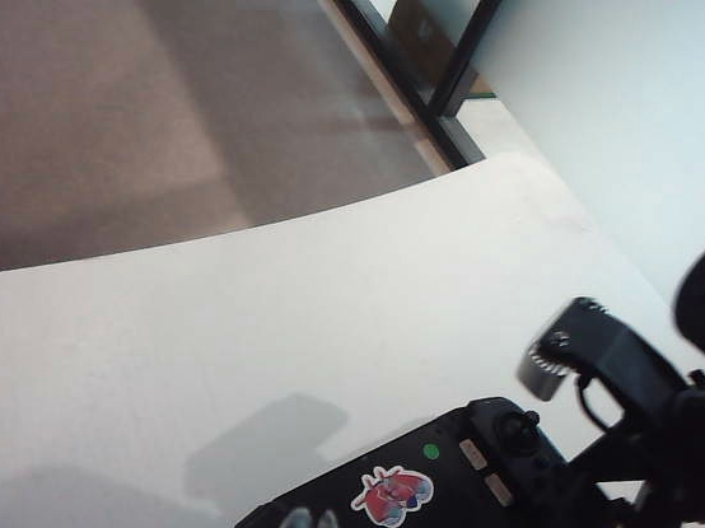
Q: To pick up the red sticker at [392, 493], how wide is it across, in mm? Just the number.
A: 35
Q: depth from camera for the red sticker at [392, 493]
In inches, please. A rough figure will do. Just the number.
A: 13
